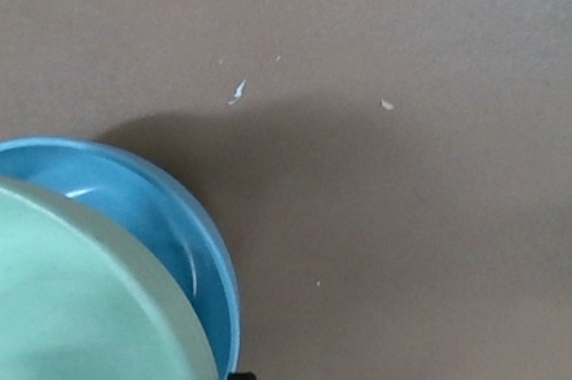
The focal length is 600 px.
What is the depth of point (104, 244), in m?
0.136
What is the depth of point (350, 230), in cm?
24.3
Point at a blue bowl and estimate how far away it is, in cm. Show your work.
Position in the image: (108, 178)
Edges: (21, 139), (239, 314)
Size in pixels = sqrt((239 - 21)^2 + (314 - 139)^2) = 280 px
Real size ≈ 9.8 cm
Depth = focal length * real size / size in pixels = 600 * 9.8 / 280 = 21.0 cm
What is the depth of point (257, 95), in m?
0.239
